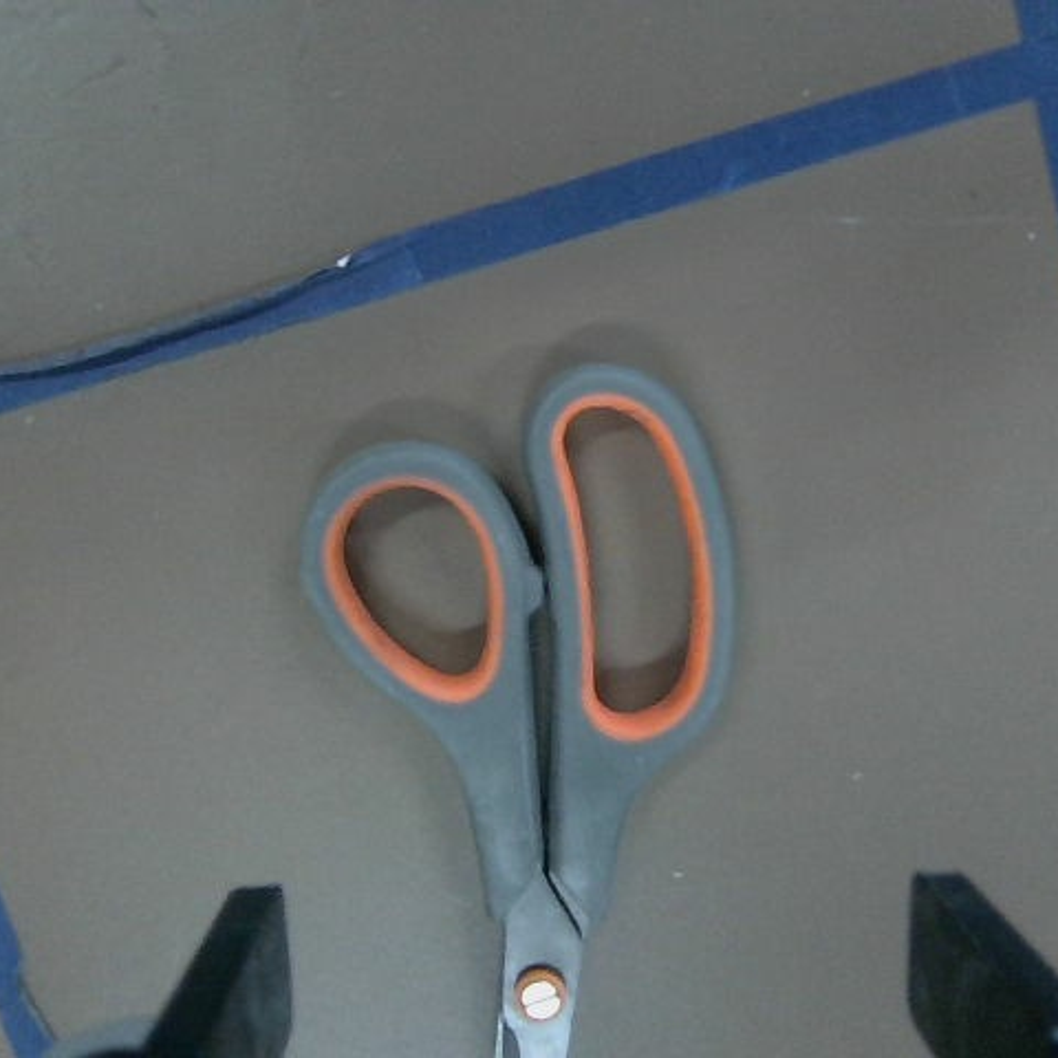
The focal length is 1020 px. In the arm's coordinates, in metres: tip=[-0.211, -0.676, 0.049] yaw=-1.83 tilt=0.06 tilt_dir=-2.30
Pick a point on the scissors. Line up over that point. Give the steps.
Scissors: at (547, 854)
Going straight down, the gripper lands at: (571, 821)
Offset right in the picture ≈ -0.004 m
Offset up in the picture ≈ -0.008 m
Picture right, in the arm's axes = (cos(yaw), sin(yaw)) = (cos(-1.83), sin(-1.83)) = (-0.256, -0.967)
Picture up, in the arm's axes = (-sin(yaw), cos(yaw)) = (0.967, -0.256)
Move = offset right * picture right + offset up * picture up = -0.004 * (-0.256, -0.967) + (-0.008) * (0.967, -0.256) = (-0.007, 0.006) m
New position = tip + move = (-0.211, -0.676) + (-0.007, 0.006) = (-0.218, -0.670) m
Length of the move = sqrt((-0.007)^2 + 0.006^2) = 0.009 m
Already lined up (within 0.02 m)? 0.009 < 0.02, so yes
